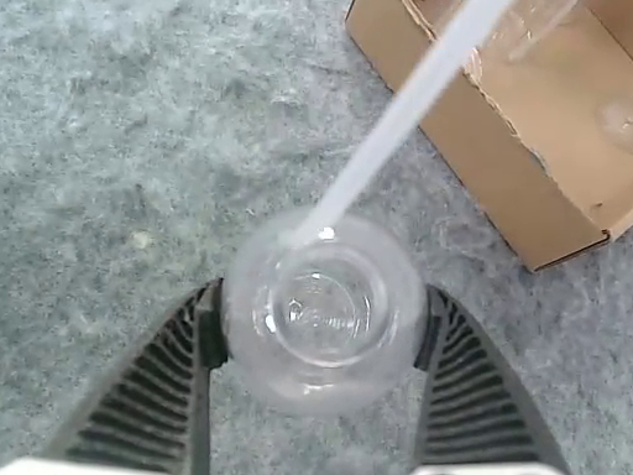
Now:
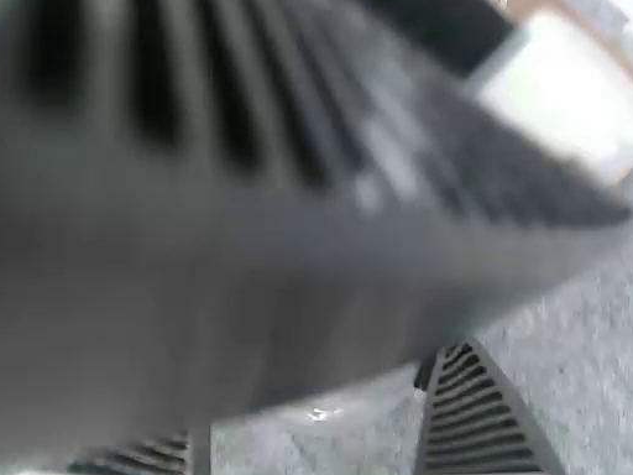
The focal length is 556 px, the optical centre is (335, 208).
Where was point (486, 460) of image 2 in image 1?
on the gripper
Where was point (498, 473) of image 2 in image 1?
on the gripper
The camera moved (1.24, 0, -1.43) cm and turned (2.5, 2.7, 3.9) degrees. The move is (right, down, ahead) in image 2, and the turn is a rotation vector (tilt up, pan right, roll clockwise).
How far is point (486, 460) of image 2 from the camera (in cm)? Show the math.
Match in image 1: it moves with the camera, so can't triangulate
Depth by eye ≈ 8.3 cm
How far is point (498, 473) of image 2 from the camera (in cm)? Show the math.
Match in image 1: it moves with the camera, so can't triangulate
Depth by eye ≈ 8.1 cm
